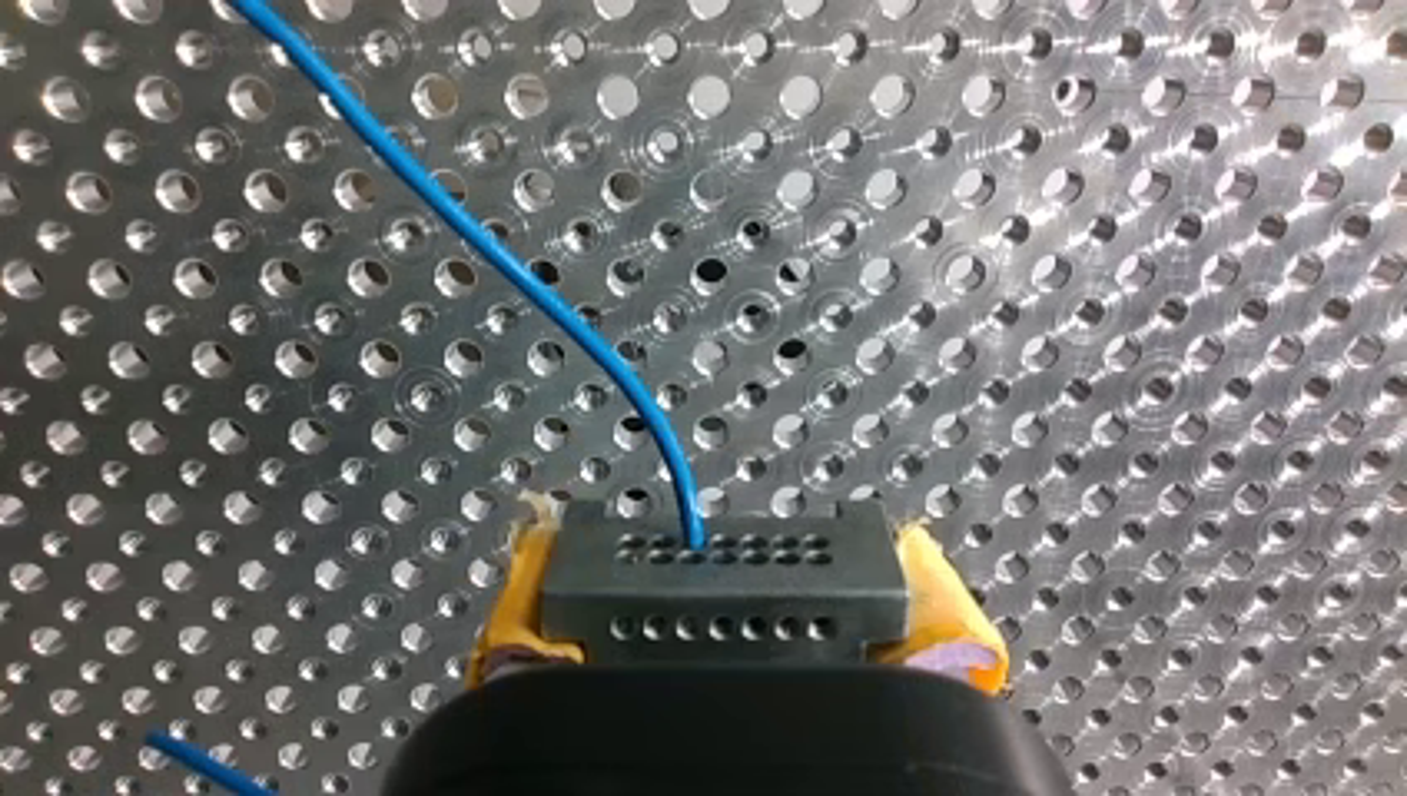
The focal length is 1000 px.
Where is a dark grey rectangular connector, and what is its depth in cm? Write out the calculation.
Position in the image: (788, 595)
Endpoints: (545, 585), (903, 581)
Apparent size = sqrt((903 - 545)^2 + (585 - 581)^2) = 358 px
Physical size: about 4.1 cm
Depth = focal length * physical size / apparent size = 1000 * 4.1 / 358 = 11.5 cm
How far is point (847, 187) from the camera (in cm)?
22.8
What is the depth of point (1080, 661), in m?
0.281
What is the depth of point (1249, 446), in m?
0.256
